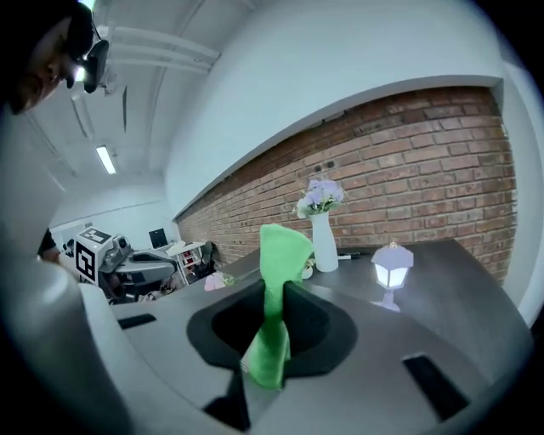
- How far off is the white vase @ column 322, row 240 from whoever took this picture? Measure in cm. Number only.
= 47.2
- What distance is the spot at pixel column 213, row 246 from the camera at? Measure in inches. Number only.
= 70.0
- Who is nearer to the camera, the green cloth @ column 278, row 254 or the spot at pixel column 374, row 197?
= green cloth @ column 278, row 254
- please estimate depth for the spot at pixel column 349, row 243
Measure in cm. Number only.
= 62.1
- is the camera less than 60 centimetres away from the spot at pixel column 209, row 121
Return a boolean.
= false
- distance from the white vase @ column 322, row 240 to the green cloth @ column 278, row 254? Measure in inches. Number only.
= 16.1
